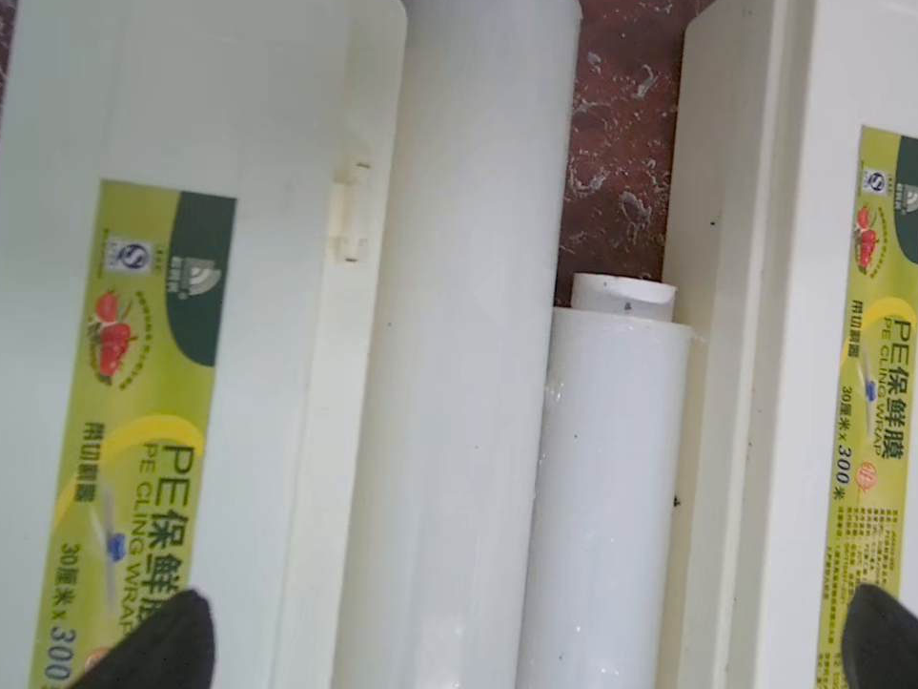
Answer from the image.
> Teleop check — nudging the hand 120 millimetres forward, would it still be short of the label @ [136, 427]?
No.
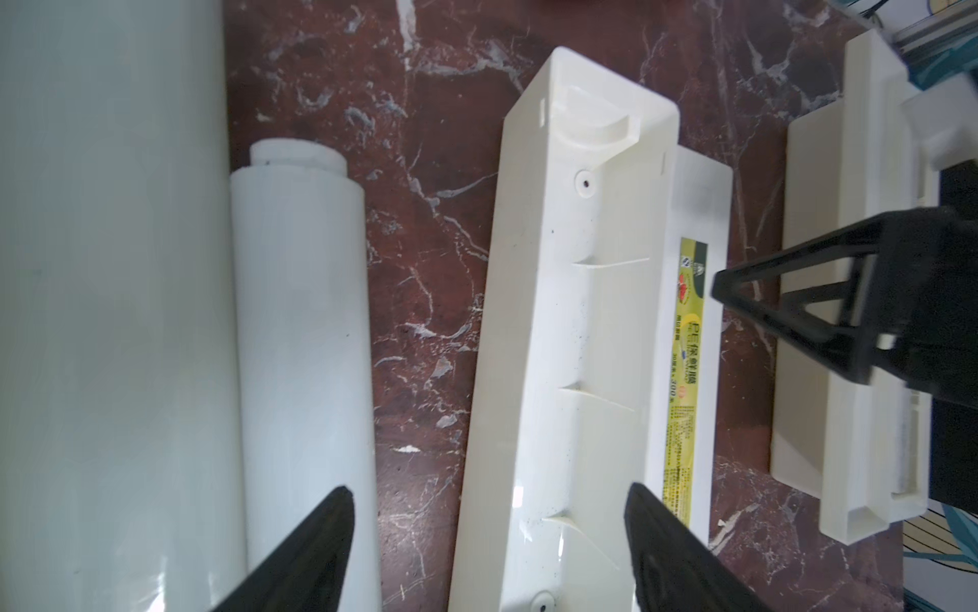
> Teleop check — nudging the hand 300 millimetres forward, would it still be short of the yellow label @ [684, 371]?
No.
